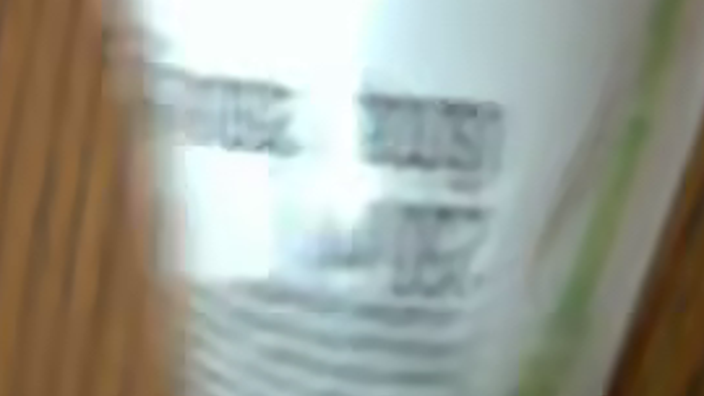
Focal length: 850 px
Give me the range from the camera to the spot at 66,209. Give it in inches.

roughly 6.9 inches

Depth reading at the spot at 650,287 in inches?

roughly 4.9 inches

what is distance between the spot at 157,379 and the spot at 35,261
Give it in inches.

roughly 1.5 inches

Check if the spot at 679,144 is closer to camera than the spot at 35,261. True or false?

true

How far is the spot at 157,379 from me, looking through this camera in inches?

roughly 6.6 inches

